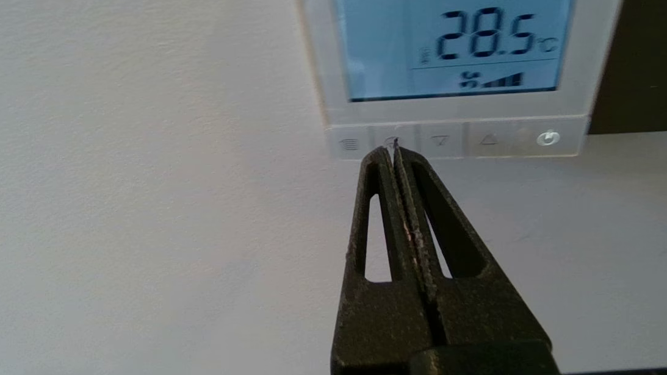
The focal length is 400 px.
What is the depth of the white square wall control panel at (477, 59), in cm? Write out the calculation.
Physical span ~ 8.7 cm
Opposite edges: (312, 59), (605, 59)
Span in the image = 605 - 312 = 293 px
Depth = focal length * physical span / span in the image = 400 * 8.7 / 293 = 11.9 cm
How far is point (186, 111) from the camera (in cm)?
16.6
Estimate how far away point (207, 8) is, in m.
0.139
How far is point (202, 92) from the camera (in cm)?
16.0
